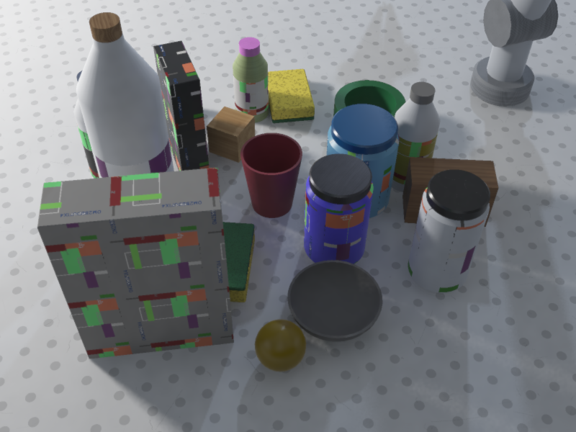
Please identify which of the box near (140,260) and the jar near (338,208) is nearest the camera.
The box.
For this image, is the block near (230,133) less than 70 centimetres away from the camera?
No.
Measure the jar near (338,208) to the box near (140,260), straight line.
23.6 centimetres.
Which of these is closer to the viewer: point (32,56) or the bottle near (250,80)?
The bottle near (250,80).
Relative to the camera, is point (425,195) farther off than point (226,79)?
No.
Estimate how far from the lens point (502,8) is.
99.2 centimetres.
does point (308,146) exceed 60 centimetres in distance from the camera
Yes.
